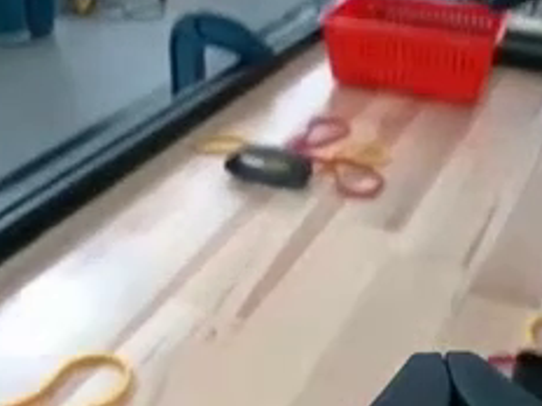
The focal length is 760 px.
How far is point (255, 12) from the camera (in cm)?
377.4
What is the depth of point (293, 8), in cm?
388.1
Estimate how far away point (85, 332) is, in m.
0.36
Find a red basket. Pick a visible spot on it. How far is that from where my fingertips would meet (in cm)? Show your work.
Where the fingertips would meet: at (451, 391), depth ≈ 11.0 cm
Red basket: at (410, 43), depth ≈ 61.0 cm
Forward = object depth − fingertip depth = 61.0 − 11.0 = 50.0 cm
Right of the fingertips ≈ 1.3 cm
Down from the fingertips ≈ -19.3 cm
Straight-line distance = √(forward² + right² + down²) = √(50.0² + 1.3² + (-19.3)²) = 53.6 cm
